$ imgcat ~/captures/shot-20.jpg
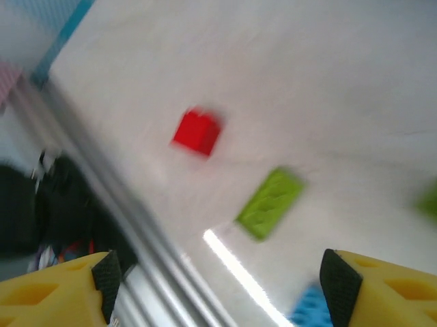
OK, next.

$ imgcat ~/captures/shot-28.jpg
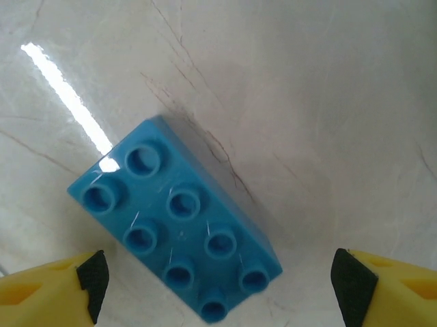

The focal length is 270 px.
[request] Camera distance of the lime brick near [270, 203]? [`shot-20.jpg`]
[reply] 23.8 cm
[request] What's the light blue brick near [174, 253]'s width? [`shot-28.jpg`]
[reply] 4.1 cm
